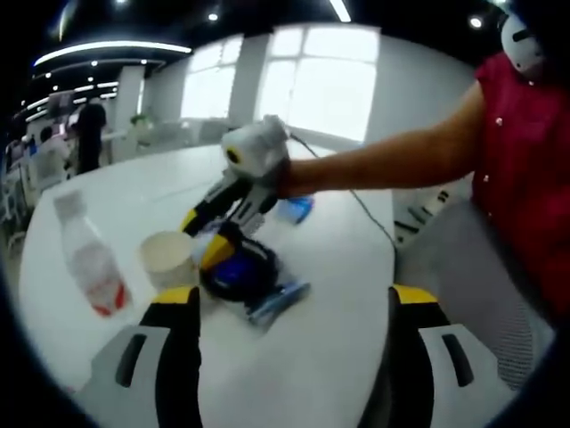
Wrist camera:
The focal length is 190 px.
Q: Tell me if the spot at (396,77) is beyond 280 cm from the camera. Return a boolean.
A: false
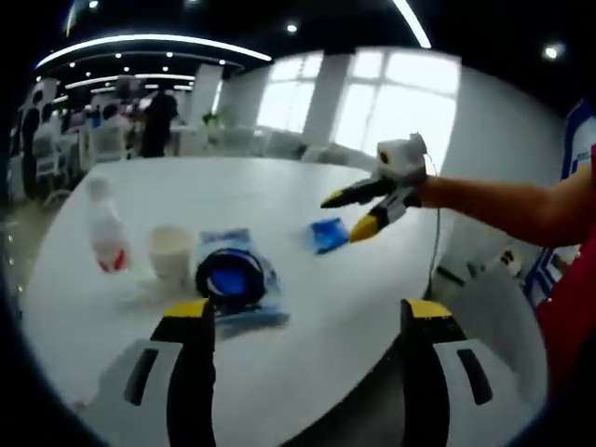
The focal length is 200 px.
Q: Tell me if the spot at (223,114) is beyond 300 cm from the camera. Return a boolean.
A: true
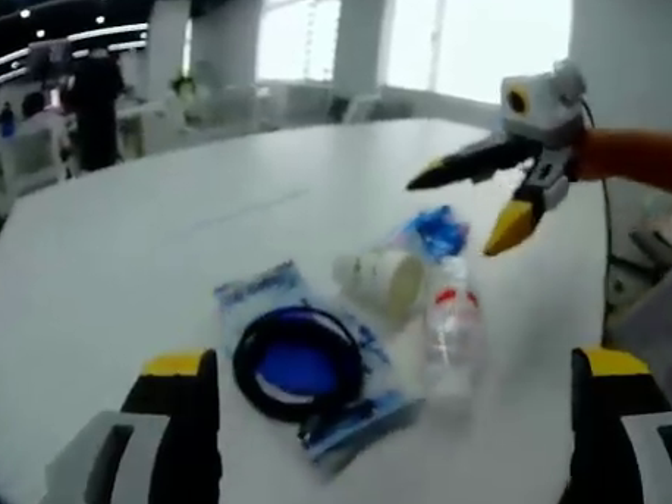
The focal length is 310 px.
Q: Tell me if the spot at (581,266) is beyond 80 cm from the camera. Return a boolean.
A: false
